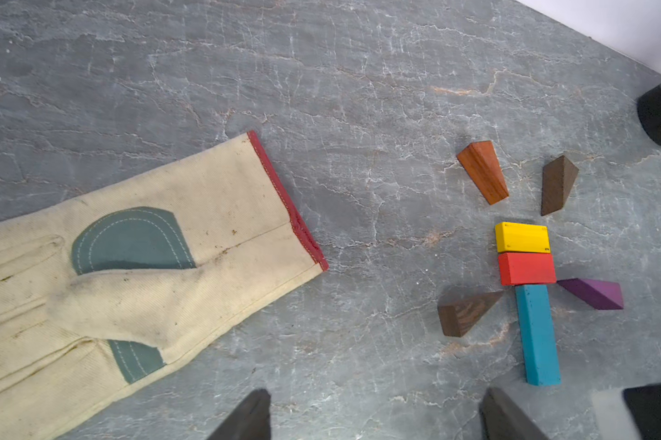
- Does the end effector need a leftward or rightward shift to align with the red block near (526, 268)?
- Right.
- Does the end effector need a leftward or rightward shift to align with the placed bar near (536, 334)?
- Right.
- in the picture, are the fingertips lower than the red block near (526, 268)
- Yes.
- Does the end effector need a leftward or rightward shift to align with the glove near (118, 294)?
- Left.
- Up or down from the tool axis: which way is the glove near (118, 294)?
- Down.
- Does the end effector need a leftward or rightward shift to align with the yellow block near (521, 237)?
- Right.
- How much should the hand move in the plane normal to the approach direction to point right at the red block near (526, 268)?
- 6.4 inches right, 3.4 inches down.
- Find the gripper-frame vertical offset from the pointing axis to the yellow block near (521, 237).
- 2.5 inches down.
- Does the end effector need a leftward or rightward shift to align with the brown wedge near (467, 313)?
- Right.
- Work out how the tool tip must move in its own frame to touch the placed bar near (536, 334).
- 6.4 inches right, 5.2 inches down, 6.5 inches forward.
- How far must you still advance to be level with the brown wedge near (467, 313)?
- Roughly 5.8 inches.
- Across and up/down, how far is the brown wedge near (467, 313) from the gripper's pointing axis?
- 3.3 inches right, 3.7 inches down.
